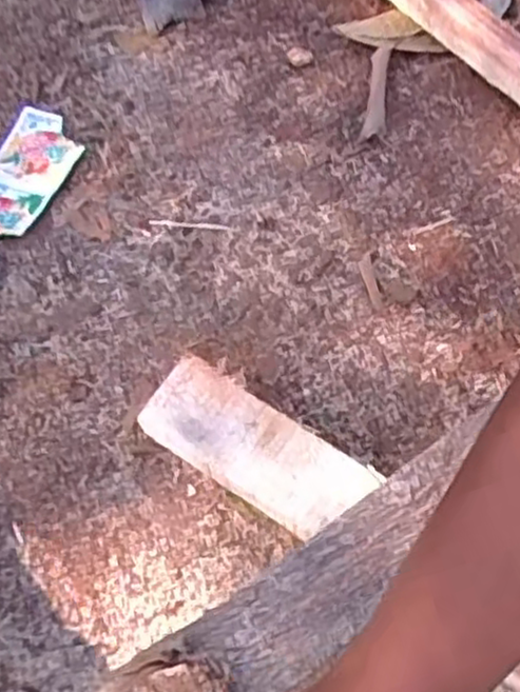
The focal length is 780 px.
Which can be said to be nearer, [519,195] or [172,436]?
[172,436]

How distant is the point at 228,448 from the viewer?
1.587 ft

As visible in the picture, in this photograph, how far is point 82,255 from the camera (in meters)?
0.61

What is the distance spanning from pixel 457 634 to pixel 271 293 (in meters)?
0.34

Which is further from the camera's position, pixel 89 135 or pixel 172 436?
pixel 89 135

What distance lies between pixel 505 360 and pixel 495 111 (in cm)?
23.6

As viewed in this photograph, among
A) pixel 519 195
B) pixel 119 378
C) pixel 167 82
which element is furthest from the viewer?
pixel 167 82

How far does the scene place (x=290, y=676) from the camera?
0.39 metres

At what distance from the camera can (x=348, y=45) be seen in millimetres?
694

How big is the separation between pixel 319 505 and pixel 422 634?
202 millimetres

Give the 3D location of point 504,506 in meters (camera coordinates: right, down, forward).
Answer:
(0.089, 0.058, 0.282)

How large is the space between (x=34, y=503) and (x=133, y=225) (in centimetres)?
22.4

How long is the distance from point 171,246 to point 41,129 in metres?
0.16

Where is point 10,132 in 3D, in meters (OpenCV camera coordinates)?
(-0.209, -0.180, 0.666)

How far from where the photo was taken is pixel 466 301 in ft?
1.86

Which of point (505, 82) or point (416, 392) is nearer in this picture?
point (416, 392)

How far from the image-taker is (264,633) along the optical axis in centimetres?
40.6

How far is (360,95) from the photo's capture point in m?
0.67

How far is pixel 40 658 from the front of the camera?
478 millimetres

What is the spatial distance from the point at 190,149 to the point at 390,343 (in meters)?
0.24

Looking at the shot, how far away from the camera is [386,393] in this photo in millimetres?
536

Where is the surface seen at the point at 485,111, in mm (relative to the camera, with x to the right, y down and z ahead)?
(191, -199, 649)

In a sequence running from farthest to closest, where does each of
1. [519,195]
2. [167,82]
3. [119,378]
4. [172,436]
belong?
[167,82]
[519,195]
[119,378]
[172,436]
